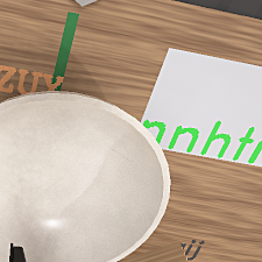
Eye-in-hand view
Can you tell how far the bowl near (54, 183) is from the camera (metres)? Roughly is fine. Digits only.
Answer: 0.22
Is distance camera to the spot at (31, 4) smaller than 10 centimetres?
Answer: No.
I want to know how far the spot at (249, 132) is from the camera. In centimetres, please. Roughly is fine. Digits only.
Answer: 23
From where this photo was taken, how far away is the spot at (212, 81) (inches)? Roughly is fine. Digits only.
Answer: 8
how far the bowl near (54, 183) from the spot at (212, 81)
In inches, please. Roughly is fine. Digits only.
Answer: 4
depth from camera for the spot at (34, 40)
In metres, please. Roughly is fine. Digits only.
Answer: 0.18
